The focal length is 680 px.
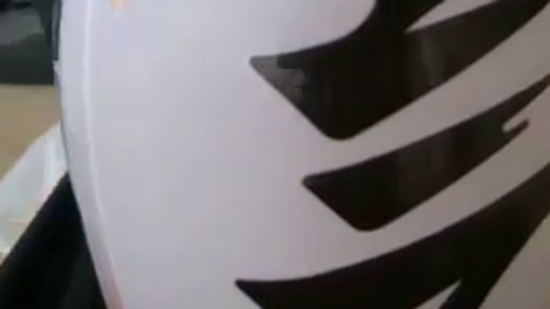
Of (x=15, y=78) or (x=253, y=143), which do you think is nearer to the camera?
(x=253, y=143)

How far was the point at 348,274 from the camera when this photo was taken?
6.7cm

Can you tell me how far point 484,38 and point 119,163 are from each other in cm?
3.7

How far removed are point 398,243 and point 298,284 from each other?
0.035 ft

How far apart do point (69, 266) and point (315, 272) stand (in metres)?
0.040

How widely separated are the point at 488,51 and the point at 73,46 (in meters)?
0.040

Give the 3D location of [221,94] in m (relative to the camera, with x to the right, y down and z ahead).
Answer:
(-0.005, -0.005, 0.061)

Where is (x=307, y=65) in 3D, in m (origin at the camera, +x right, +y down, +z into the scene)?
(0.003, -0.008, 0.059)

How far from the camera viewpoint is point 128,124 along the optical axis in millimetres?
66

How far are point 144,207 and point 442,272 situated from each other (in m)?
0.031

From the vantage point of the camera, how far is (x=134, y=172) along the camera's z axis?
68 millimetres

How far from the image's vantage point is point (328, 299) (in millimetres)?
69

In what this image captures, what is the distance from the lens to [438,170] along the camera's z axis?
0.210 feet

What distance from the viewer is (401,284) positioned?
6.8 centimetres

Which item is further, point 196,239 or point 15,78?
point 15,78

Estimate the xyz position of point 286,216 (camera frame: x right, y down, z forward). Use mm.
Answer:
(1, 6, 65)

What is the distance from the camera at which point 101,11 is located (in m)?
0.064

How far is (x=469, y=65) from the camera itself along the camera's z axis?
0.061 metres

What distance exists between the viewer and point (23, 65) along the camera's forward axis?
3.297ft

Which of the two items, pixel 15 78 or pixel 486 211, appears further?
pixel 15 78
